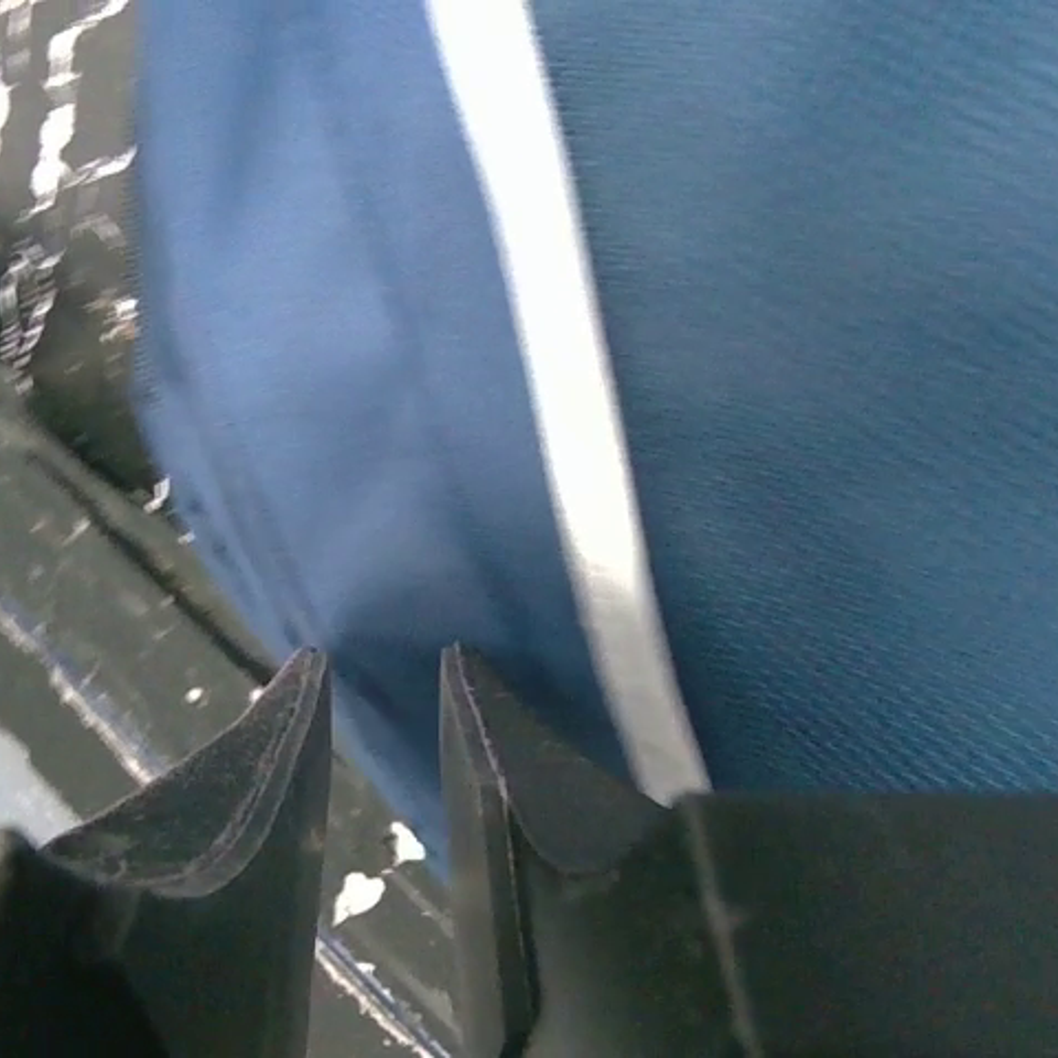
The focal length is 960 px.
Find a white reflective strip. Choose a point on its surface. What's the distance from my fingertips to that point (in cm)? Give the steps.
Where the fingertips would meet: pixel (350, 652), depth ≈ 14.9 cm
White reflective strip: pixel (538, 285), depth ≈ 13.9 cm
Ahead = object depth - fingertip depth = 13.9 - 14.9 = -1.0 cm
Right of the fingertips ≈ 2.8 cm
Down from the fingertips ≈ -5.5 cm
Distance = √(ahead² + right² + down²) = √((-1.0)² + 2.8² + (-5.5)²) = 6.3 cm
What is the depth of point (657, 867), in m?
0.04
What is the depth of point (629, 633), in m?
0.14
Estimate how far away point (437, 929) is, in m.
0.31
